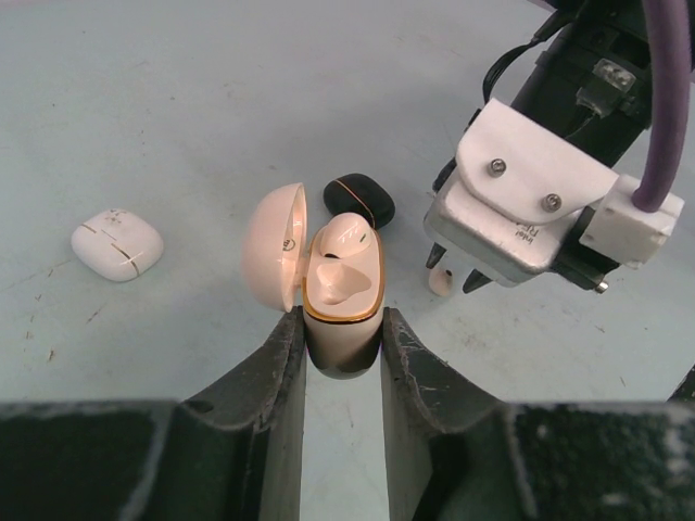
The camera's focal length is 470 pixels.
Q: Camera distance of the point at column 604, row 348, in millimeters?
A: 312 millimeters.
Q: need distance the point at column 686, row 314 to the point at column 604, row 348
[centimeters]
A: They're about 8.6 centimeters apart.
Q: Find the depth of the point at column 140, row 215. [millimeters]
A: The point at column 140, row 215 sits about 343 millimeters away.
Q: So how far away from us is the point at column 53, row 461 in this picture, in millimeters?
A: I'd estimate 32 millimeters.
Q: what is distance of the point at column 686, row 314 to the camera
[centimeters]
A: Around 34.1 centimeters.
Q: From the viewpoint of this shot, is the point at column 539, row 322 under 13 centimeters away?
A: no
